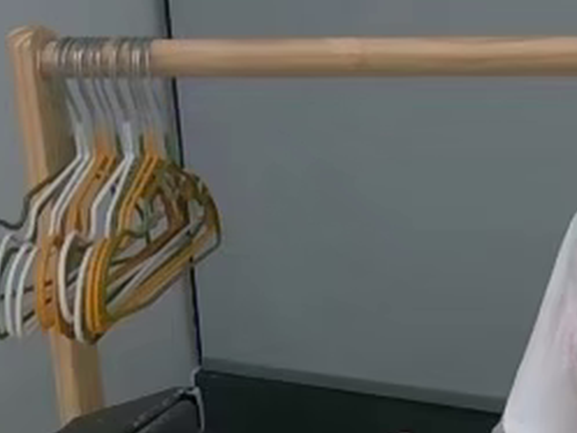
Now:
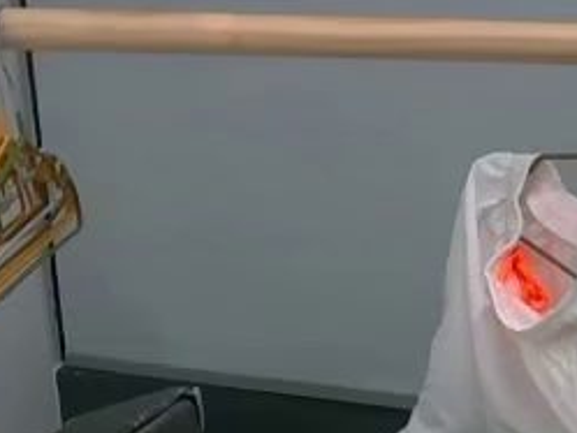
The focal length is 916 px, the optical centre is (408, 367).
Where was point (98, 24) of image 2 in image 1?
[239, 51]
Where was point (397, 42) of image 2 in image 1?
[519, 63]
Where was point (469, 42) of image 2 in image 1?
out of view
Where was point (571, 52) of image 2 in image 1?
out of view
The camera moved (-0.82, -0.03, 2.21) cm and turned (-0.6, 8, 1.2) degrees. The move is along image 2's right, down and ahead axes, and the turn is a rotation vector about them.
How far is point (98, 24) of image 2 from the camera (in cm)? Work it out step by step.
In image 1: (239, 51)
Lens distortion: small
Without the rotation = (239, 51) rotated by (0.6, -8, -1.2) degrees = (94, 33)
Parallax in y = 33 - 24 = 9 px, too small to triangulate
Depth ≈ 62.7 cm
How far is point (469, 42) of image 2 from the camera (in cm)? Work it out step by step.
In image 1: out of view, so can't triangulate
Depth ≈ 56.8 cm
